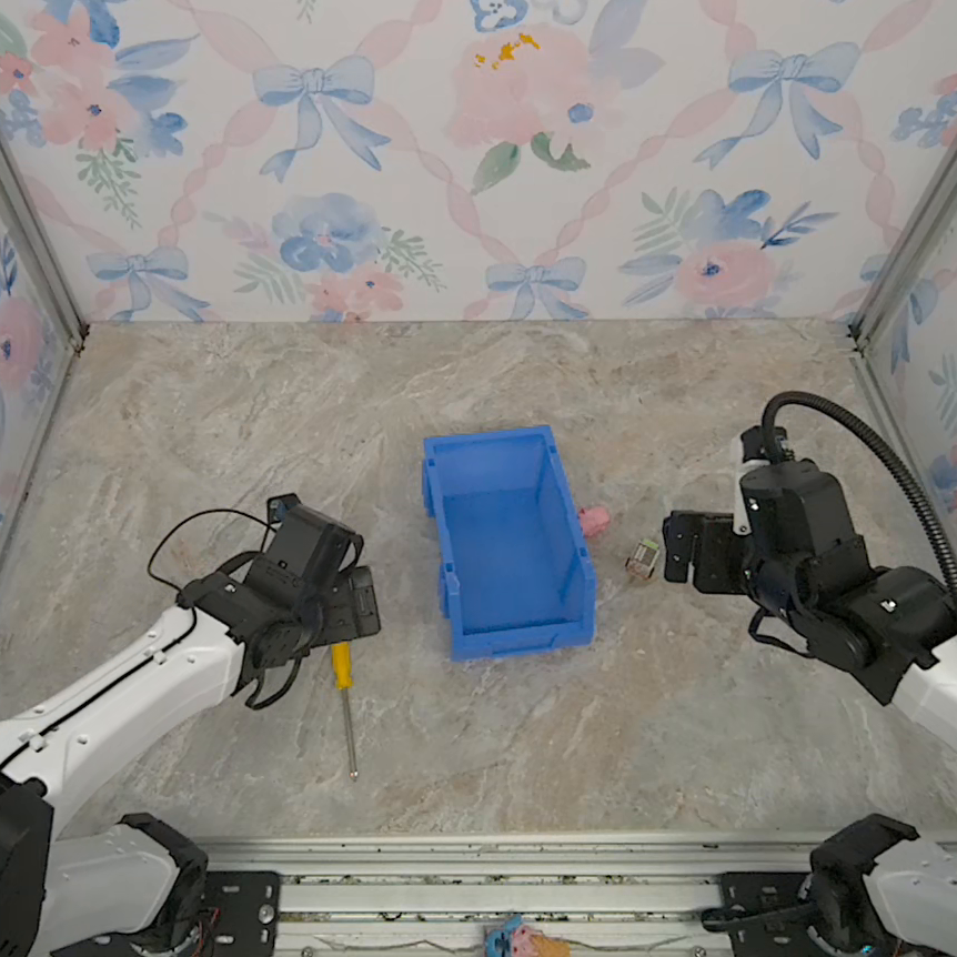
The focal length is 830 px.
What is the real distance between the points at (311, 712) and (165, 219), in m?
0.667
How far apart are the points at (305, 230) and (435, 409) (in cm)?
30.2
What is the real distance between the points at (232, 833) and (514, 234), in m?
0.799
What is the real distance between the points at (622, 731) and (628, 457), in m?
0.355
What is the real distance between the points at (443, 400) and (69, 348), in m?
0.585
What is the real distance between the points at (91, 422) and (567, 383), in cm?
65.7
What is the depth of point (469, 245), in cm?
115.2
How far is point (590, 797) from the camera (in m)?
0.825
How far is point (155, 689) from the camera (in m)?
0.530
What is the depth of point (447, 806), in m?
0.820
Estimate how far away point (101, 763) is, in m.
0.484
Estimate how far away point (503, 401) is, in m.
1.144
